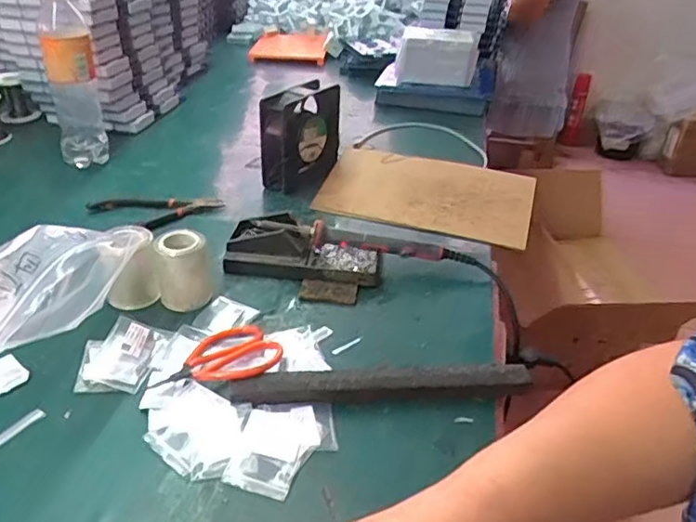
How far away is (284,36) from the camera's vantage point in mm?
1381

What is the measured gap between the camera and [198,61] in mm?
1162

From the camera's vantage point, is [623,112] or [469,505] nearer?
[469,505]

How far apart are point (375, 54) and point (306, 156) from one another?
20.78 inches

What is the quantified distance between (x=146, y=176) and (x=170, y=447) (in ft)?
1.534

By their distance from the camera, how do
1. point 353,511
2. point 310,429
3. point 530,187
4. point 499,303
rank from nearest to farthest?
point 353,511
point 310,429
point 499,303
point 530,187

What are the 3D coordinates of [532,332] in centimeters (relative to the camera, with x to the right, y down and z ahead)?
(42.3, 16.5, 137.5)

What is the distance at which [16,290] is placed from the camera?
15.86 inches

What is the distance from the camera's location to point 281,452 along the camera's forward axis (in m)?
0.424

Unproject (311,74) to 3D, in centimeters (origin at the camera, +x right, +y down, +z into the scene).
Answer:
(-7.9, -40.2, 126.5)

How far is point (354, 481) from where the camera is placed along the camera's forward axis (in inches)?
16.31

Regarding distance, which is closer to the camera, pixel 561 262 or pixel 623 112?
pixel 561 262

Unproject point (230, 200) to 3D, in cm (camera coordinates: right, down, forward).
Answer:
(-15.3, -7.9, 75.7)

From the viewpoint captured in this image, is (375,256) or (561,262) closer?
(375,256)

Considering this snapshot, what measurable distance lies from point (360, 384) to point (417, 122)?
61.1 centimetres

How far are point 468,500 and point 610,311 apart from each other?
1.101m

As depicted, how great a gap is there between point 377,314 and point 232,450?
0.658 feet

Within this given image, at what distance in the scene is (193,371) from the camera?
1.536ft

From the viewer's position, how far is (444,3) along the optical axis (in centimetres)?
131.9

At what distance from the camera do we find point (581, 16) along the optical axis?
1.887m

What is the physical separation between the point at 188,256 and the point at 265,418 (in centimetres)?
17.2

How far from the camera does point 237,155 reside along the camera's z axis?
0.854m

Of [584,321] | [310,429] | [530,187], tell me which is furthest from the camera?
[584,321]
